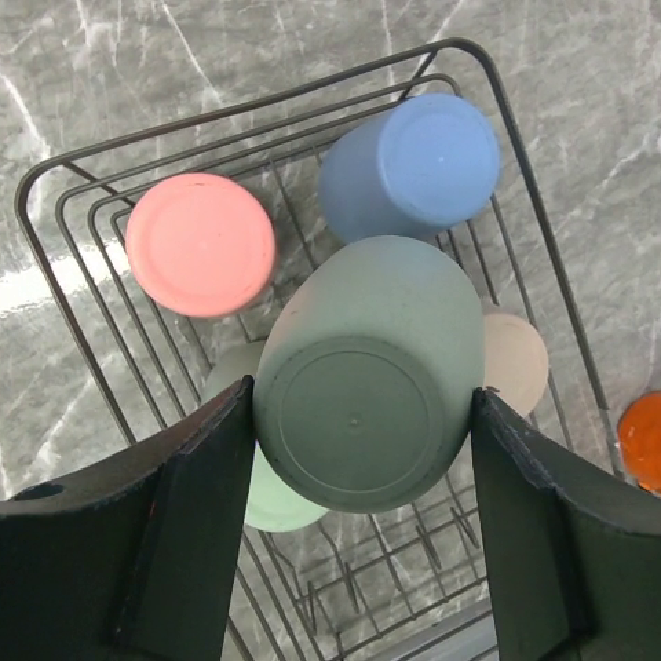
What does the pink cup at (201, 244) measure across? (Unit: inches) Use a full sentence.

From the image, the width of the pink cup at (201, 244) is estimated at 2.4 inches.

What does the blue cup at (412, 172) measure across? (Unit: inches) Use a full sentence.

From the image, the width of the blue cup at (412, 172) is estimated at 2.3 inches.

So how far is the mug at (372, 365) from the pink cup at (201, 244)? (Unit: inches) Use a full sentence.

The distance of the mug at (372, 365) from the pink cup at (201, 244) is about 5.2 inches.

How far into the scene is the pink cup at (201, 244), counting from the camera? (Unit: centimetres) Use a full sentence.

From where the picture was taken, the pink cup at (201, 244) is about 22.6 centimetres away.

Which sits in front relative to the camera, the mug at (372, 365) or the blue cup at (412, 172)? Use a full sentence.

Of the mug at (372, 365) and the blue cup at (412, 172), nearest the camera position is the mug.

